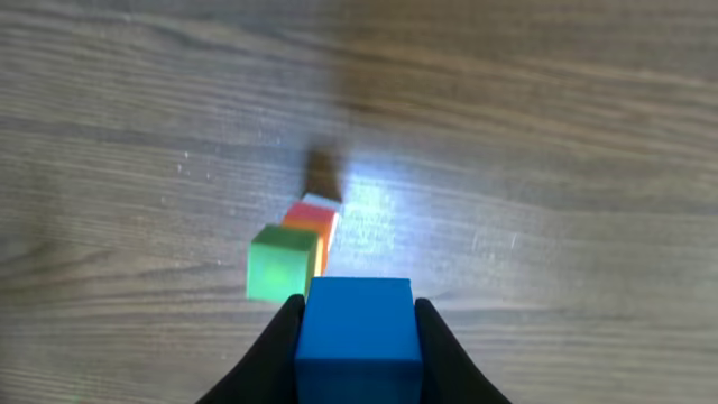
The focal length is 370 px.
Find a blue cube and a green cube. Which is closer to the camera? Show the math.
Blue cube: at (357, 357), depth ≈ 7.2 cm
Green cube: at (283, 248), depth ≈ 15.8 cm
Depths: 7.2 < 15.8
Closer: blue cube
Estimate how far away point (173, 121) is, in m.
0.248
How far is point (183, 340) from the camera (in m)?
0.294
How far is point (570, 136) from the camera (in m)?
0.236
